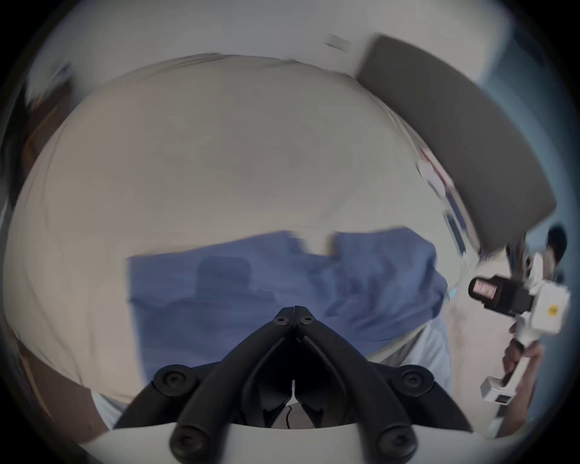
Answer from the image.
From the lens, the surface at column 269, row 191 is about 24.5 centimetres away.
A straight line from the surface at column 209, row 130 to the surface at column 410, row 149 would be 79.3 centimetres long.
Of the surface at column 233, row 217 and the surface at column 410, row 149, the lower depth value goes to the surface at column 233, row 217.
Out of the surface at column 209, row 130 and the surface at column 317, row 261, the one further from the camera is the surface at column 209, row 130.
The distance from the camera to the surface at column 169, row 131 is 23.6 centimetres.
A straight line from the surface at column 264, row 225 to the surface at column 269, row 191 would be 5.7 centimetres long.
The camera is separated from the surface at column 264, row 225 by 22.0 centimetres.
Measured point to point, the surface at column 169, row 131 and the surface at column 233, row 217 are 23.5 centimetres apart.
